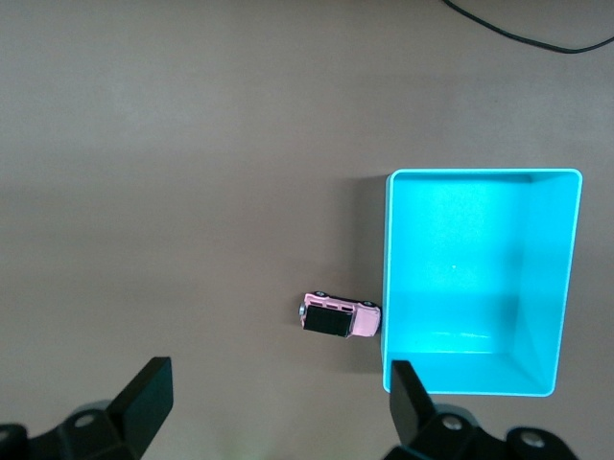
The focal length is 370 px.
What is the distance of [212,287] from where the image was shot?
1.912ft

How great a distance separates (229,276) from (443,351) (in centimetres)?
35.6

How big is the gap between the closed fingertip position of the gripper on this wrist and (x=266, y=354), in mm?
460

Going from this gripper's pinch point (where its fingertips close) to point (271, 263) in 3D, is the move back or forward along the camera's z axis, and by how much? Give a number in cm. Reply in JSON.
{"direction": "forward", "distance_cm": 40.6}

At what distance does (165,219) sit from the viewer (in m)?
0.57

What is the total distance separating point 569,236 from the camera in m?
0.46

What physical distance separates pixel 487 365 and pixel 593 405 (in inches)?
7.95

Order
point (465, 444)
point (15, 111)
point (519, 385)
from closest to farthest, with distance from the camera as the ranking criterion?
1. point (465, 444)
2. point (519, 385)
3. point (15, 111)

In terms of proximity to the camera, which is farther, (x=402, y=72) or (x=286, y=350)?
(x=286, y=350)

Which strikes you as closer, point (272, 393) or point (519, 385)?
point (519, 385)

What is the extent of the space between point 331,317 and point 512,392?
26.0 cm

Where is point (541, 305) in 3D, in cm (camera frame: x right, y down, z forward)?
(31.9, 10.1, 50.6)

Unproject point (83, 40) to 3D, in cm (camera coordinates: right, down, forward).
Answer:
(-32.2, -27.3, 52.5)

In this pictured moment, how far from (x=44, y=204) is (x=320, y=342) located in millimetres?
484

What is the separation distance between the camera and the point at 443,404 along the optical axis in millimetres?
588

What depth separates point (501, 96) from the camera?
1.664 feet

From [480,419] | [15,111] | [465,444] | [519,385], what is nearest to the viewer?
[465,444]

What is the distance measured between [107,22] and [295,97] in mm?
284

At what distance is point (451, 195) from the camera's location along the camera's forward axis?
1.759 feet

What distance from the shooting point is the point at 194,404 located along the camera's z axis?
2.048 ft

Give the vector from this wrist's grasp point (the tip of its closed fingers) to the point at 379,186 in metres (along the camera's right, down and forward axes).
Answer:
(0.112, -0.125, 0.376)

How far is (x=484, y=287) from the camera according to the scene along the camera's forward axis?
0.56 meters

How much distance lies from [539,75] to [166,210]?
1.850 ft

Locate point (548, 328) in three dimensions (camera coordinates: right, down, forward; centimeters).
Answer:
(31.9, 12.9, 49.2)

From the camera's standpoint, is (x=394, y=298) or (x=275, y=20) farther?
(x=394, y=298)

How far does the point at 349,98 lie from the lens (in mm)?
518

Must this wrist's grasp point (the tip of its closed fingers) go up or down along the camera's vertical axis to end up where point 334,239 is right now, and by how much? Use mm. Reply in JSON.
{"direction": "up", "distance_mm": 48}
